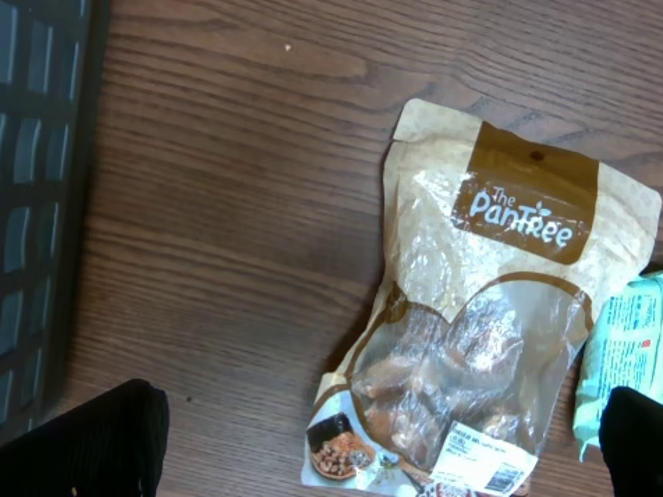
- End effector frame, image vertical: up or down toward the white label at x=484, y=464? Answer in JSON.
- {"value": "down"}
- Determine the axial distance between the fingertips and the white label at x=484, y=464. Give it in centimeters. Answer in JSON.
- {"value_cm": 9.9}
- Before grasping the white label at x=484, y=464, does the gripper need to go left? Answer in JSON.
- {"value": false}
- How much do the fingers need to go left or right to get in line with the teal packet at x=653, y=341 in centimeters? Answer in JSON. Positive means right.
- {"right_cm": 15.6}
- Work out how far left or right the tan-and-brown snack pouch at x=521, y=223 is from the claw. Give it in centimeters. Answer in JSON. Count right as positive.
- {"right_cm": 7.4}
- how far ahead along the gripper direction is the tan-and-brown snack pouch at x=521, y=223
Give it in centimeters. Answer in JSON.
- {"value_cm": 14.3}
